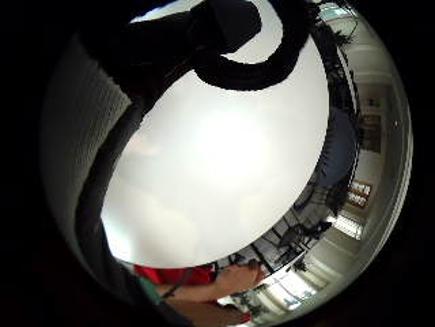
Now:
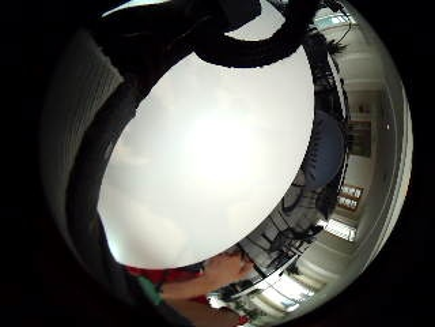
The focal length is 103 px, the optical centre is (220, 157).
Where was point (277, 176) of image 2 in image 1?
[290, 180]
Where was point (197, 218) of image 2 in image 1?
[213, 223]
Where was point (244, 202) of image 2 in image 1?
[257, 206]
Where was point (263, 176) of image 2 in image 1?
[276, 181]
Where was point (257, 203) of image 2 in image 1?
[270, 207]
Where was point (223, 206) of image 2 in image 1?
[237, 211]
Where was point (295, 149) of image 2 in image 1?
[309, 151]
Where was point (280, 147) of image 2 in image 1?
[294, 152]
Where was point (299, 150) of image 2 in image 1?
[312, 152]
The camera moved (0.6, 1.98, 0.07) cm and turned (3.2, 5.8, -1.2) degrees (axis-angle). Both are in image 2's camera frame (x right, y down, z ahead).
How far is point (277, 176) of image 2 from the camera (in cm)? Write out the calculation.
In image 1: (290, 180)
Lens distortion: too large to triangulate
Depth by eye ≈ 18.0 cm
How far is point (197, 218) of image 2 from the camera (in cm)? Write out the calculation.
In image 1: (213, 223)
Lens distortion: too large to triangulate
Depth by eye ≈ 13.2 cm
